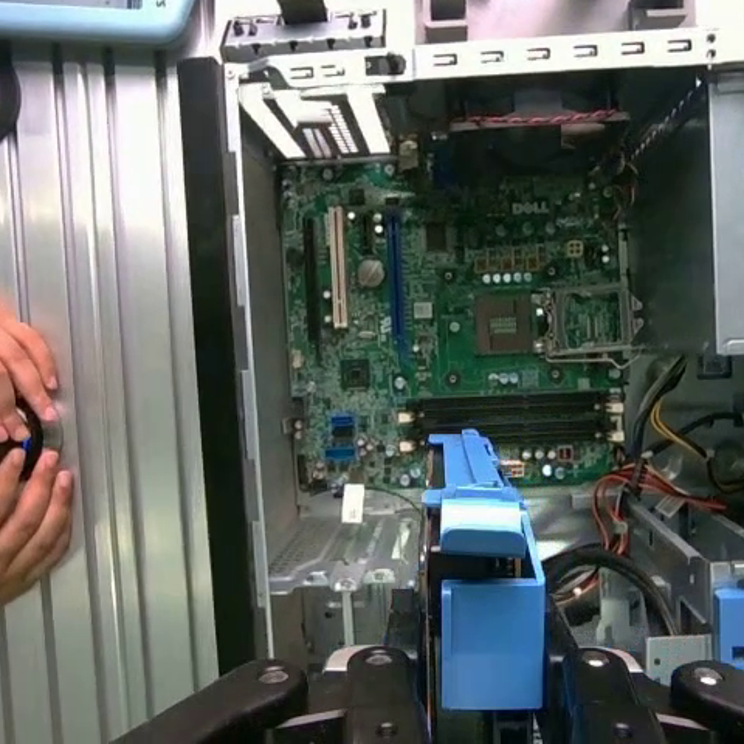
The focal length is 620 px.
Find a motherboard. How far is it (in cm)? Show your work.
Position in the image: (453, 309)
Endpoints: (289, 328), (633, 320)
Size in pixels = sqrt((633 - 289)**2 + (328 - 320)**2) = 344 px
Real size ~ 24.6 cm
Depth = focal length * real size / size in pixels = 620 * 24.6 / 344 = 44.3 cm
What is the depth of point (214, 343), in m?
0.298
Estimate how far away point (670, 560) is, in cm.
36.7
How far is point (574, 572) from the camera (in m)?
0.450
